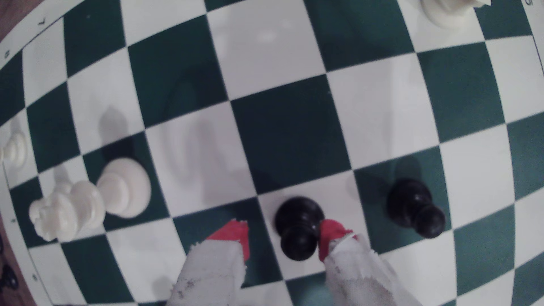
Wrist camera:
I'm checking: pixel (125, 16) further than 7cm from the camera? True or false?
true
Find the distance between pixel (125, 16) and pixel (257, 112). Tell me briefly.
It's about 7.5cm.
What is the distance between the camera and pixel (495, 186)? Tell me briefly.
12.8cm from the camera.
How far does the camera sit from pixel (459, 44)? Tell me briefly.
Pixel (459, 44) sits about 12.1cm away.
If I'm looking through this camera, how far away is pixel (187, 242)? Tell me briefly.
Around 13.6cm.
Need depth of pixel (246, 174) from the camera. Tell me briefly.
Somewhere near 13.1cm.
